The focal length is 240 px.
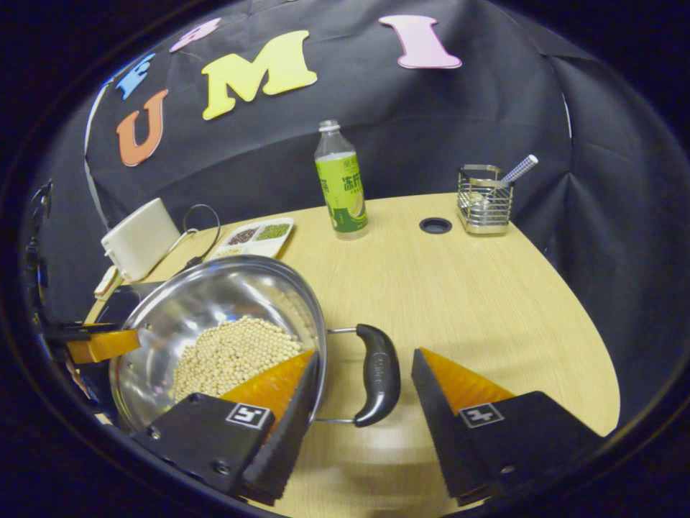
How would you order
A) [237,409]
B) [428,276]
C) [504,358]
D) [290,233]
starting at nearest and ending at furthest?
[237,409] → [504,358] → [428,276] → [290,233]

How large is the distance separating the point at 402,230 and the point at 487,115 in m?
0.485

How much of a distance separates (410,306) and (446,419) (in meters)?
0.174

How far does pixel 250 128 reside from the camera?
510mm

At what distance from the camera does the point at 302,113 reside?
485 mm

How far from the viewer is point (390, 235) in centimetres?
36.8

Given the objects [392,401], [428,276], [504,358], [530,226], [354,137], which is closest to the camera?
[392,401]

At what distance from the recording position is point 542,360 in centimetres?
13.4

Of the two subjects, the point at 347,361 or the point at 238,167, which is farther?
the point at 238,167

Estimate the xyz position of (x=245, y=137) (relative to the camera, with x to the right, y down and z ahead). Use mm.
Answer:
(-288, -386, 525)

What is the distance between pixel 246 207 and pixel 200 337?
0.530m

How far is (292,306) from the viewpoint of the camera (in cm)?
20.9

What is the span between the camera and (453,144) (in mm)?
500

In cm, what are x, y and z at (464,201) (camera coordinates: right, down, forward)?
(19.2, -10.7, 33.0)

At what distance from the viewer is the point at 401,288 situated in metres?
0.266

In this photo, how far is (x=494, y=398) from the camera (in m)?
0.069

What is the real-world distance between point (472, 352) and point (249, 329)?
0.748ft

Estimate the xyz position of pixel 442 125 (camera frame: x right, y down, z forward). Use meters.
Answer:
(0.244, -0.399, 0.470)

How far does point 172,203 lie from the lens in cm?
63.2

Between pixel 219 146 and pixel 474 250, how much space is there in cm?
71.4

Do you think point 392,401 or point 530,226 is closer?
point 392,401

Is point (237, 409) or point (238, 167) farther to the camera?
point (238, 167)

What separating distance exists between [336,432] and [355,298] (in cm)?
16.9
